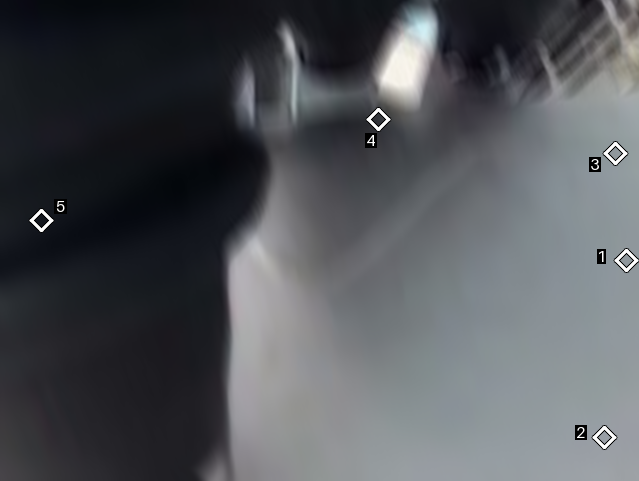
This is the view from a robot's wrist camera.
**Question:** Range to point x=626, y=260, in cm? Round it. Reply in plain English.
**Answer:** The distance from the camera to point x=626, y=260 comes out to 10 cm.

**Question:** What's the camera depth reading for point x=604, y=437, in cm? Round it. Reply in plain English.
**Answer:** In camera coordinates, point x=604, y=437 has a depth of 10 cm.

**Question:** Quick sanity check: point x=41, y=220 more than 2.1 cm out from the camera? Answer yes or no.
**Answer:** Yes.

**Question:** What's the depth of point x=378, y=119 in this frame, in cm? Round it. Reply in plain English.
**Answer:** From where the picture was taken, point x=378, y=119 is about 11 cm away.

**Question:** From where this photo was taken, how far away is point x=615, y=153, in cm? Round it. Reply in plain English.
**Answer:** The camera is separated from point x=615, y=153 by 11 cm.

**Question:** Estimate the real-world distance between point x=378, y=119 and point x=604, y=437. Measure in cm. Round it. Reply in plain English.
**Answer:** The 3D distance between point x=378, y=119 and point x=604, y=437 comes to 5 cm.

